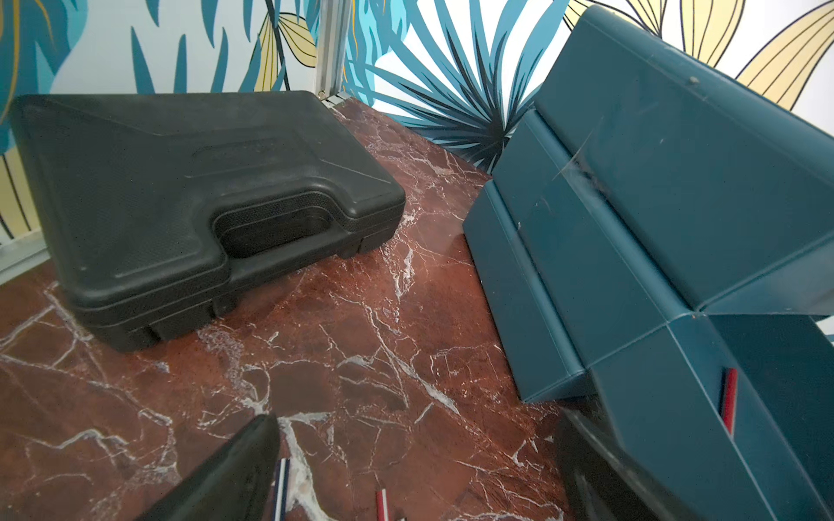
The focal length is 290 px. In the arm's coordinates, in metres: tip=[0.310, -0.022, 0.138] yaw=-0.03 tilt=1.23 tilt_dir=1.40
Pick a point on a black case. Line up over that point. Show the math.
Black case: pixel (195, 194)
Where the gripper would land: (339, 481)
Offset right in the picture ≈ -0.134 m
Offset up in the picture ≈ 0.138 m
Picture right, in the arm's axes = (cos(yaw), sin(yaw)) = (cos(-0.03), sin(-0.03)) = (1.000, -0.030)
Picture up, in the arm's axes = (-sin(yaw), cos(yaw)) = (0.030, 1.000)
Move = offset right × picture right + offset up × picture up = -0.134 × (1.000, -0.030) + 0.138 × (0.030, 1.000) = (-0.130, 0.142) m
New position = tip + move = (0.310, -0.022) + (-0.130, 0.142) = (0.180, 0.120) m
Distance to move = √((-0.130)² + 0.142²) = 0.193 m
Lined up before moving (within 0.02 m)? 0.193 ≥ 0.02, so no
